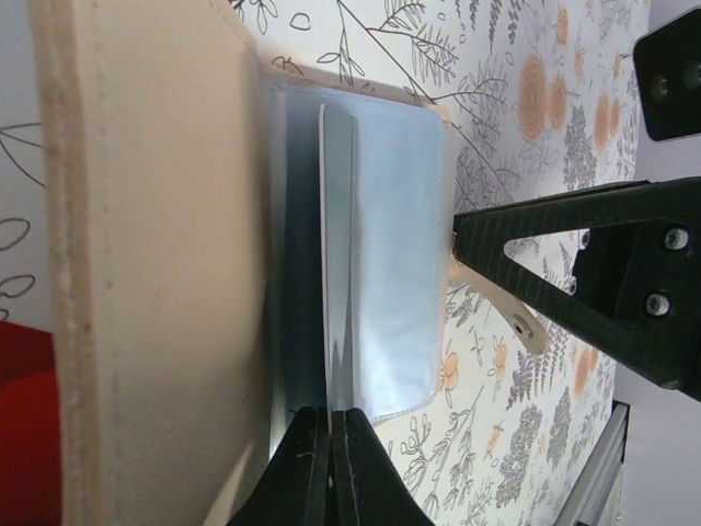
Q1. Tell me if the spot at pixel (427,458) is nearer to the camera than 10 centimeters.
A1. No.

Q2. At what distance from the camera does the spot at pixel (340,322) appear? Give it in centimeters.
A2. 11.7 centimeters.

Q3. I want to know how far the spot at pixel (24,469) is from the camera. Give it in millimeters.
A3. 76 millimeters.

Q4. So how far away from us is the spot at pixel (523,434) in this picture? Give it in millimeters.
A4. 292 millimeters.

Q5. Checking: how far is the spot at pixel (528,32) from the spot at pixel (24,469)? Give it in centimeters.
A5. 24.9 centimeters.

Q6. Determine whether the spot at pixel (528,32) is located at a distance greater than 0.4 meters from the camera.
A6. No.

